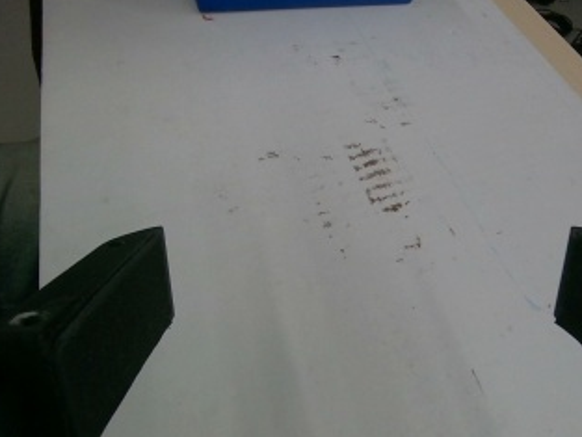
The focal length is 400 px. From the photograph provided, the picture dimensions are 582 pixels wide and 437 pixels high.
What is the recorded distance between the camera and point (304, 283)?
0.265m

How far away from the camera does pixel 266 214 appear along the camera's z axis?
29.1 centimetres

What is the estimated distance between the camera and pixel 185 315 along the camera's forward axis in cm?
24.9

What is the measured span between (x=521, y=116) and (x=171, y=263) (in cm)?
34.3

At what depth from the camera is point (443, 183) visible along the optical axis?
320 mm

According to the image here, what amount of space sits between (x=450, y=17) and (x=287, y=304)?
39.8 centimetres

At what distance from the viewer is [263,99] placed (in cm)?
35.3

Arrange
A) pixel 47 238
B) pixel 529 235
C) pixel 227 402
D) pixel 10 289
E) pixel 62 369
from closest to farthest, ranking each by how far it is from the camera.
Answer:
pixel 62 369 → pixel 227 402 → pixel 47 238 → pixel 529 235 → pixel 10 289

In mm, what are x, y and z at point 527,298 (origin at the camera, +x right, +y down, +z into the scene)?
(167, 57, 271)

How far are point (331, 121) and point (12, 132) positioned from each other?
3.792 ft

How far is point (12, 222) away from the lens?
1.335 feet

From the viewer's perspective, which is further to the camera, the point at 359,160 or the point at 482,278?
the point at 359,160

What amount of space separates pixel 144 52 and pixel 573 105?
16.68 inches

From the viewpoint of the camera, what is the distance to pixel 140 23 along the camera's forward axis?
1.293 ft

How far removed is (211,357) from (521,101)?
371mm

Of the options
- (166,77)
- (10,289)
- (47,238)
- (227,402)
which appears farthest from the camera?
(10,289)

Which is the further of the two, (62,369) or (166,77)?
(166,77)

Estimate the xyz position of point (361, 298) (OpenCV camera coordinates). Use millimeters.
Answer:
(47, 53, 262)

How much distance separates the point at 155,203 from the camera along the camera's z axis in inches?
11.40

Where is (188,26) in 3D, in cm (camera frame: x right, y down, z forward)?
(-9.8, -18.5, 39.7)

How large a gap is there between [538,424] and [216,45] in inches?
15.47

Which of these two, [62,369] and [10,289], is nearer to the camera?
[62,369]

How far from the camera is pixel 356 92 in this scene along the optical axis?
36.9 cm
